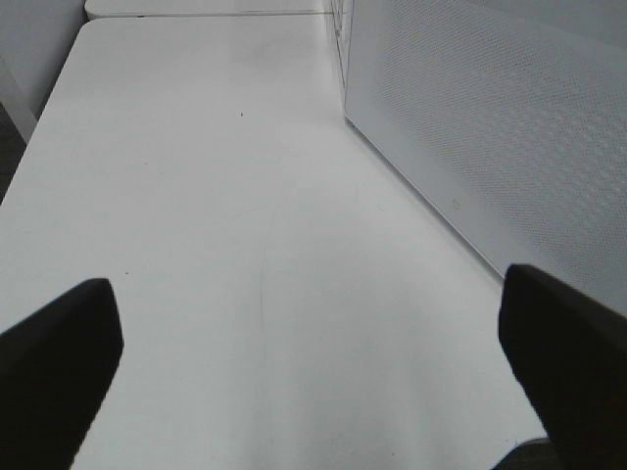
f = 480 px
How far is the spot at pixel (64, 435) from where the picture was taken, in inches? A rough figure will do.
4 in
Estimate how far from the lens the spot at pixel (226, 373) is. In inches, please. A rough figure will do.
14 in
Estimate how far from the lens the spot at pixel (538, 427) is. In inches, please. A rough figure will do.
13 in
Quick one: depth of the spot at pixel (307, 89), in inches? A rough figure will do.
23 in
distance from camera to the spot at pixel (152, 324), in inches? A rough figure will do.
15 in
